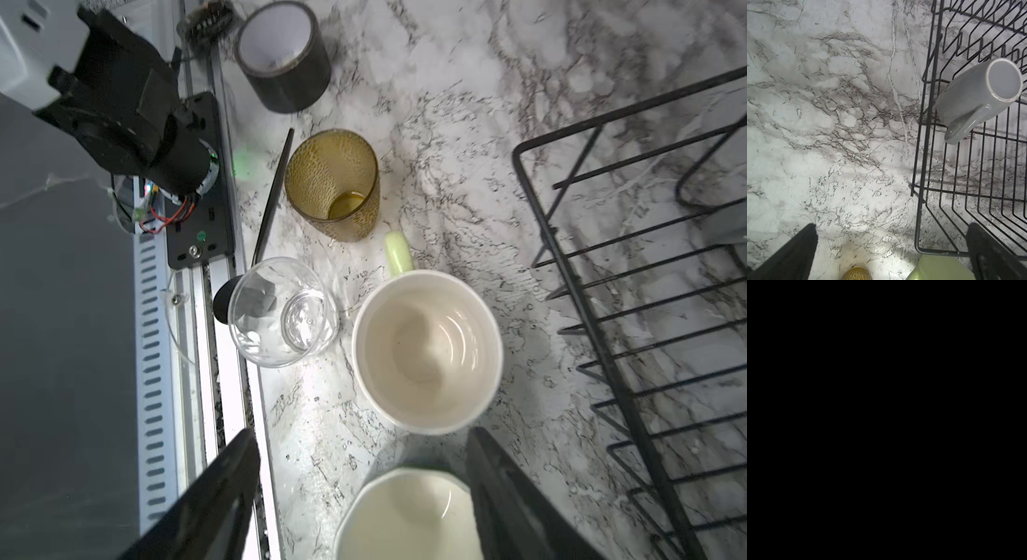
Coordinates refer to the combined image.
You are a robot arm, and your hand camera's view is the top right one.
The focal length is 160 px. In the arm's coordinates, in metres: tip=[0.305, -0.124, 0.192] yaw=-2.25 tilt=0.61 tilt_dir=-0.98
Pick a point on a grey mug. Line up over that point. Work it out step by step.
Grey mug: pixel (977, 97)
Where the gripper would land: (867, 185)
Error right in the picture ≈ 0.126 m
Error up in the picture ≈ 0.113 m
Picture right, in the arm's axes = (cos(yaw), sin(yaw)) = (cos(-2.25), sin(-2.25)) = (-0.628, -0.778)
Picture up, in the arm's axes = (-sin(yaw), cos(yaw)) = (0.778, -0.628)
Move = error right × picture right + error up × picture up = 0.126 × (-0.628, -0.778) + 0.113 × (0.778, -0.628) = (0.009, -0.169) m
New position = tip + move = (0.305, -0.124) + (0.009, -0.169) = (0.314, -0.293) m
Length of the move = √(0.009² + (-0.169)²) = 0.169 m
Lined up before the move (within 0.02 m)? 0.169 ≥ 0.02, so no
